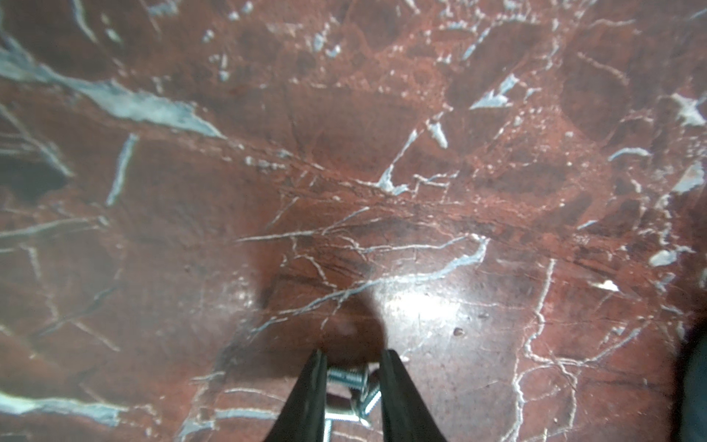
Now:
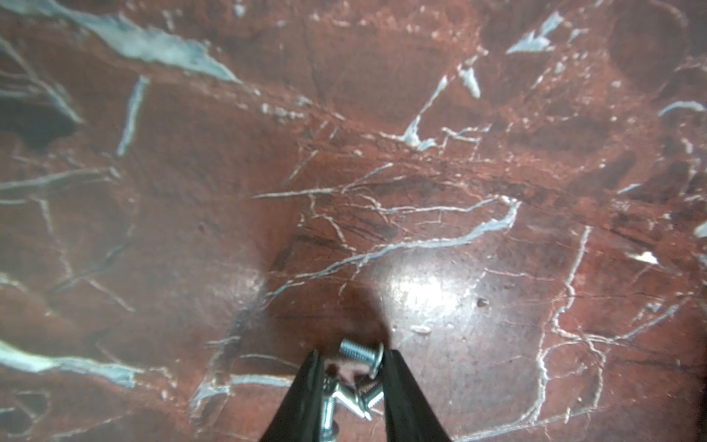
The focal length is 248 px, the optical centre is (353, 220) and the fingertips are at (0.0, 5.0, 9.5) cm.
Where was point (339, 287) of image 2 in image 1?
[321, 321]
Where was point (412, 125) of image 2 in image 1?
[386, 173]
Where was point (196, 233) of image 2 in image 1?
[182, 275]
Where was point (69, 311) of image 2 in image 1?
[53, 353]
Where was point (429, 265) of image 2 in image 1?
[407, 298]
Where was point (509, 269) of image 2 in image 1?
[482, 300]
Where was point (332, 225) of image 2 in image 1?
[313, 264]
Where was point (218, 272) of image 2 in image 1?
[204, 311]
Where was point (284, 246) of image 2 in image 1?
[267, 285]
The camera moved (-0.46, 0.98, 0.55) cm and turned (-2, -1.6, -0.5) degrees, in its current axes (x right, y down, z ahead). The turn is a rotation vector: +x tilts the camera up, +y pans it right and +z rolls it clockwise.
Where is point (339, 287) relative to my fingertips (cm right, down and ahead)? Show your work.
In image 1: (321, 321)
Lens distortion: small
Corrected for the turn = (321, 321) rotated by (2, 1.6, 0.5) degrees = (328, 310)
Disparity in y = 310 - 287 = 23 px
Pixels from centre = 310 - 220 = 90 px
Depth = (focal length * move down - pixels from centre * move ahead) / disparity = (248 * 0.98 - 90 * 0.55) / 23 = (243.04 - 49.5) / 23 = 193.54 / 23 = 8.4 cm
Right of the camera: about -0.5 cm
Down from the camera: about 2.1 cm
From the fingertips = (right, down, depth) - fingertips = (-0.5, 2.1, 8.4) - (0.0, 5.0, 9.5) = (-0.5, -2.9, -1.1) cm
Between the fingers? no
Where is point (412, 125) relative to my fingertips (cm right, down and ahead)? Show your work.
In image 1: (386, 173)
Lens distortion: small
Corrected for the turn = (386, 173) rotated by (2, 1.6, 0.5) degrees = (394, 164)
Disparity in y = 164 - 125 = 39 px
Pixels from centre = 164 - 220 = -56 px
Depth = (focal length * move down - pixels from centre * move ahead) / disparity = (248 * 0.98 - (-56) * 0.55) / 39 = (243.04 - (-30.8)) / 39 = 273.84 / 39 = 7.0 cm
Right of the camera: about 1.7 cm
Down from the camera: about -2.5 cm
From the fingertips = (right, down, depth) - fingertips = (1.7, -2.5, 7.0) - (0.0, 5.0, 9.5) = (1.7, -7.5, -2.5) cm
Between the fingers? no
